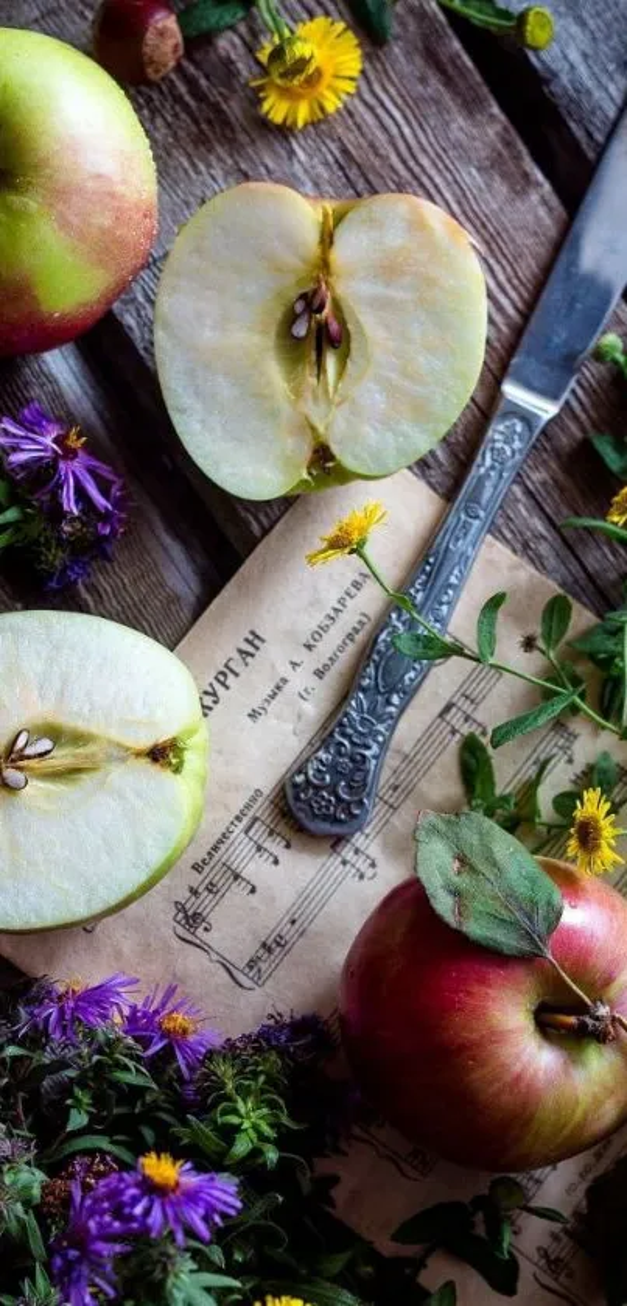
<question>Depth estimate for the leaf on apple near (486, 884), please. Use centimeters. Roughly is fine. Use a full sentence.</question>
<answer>The leaf on apple near (486, 884) sits 47 cm from the camera.</answer>
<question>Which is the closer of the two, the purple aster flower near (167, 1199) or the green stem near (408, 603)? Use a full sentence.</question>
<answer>Depth-wise, of the purple aster flower near (167, 1199) and the green stem near (408, 603), the nearer is the purple aster flower.</answer>
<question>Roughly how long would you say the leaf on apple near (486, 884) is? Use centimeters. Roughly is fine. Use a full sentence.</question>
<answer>The estimate for the length of the leaf on apple near (486, 884) is 4 cm.</answer>
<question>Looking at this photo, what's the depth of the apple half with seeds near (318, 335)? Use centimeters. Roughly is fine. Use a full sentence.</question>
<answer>Along the camera's viewing axis, the apple half with seeds near (318, 335) is 51 cm out.</answer>
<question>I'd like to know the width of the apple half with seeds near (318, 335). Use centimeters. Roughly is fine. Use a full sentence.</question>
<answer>A grasp on the apple half with seeds near (318, 335) requires a jaw opening of about 7 cm.</answer>
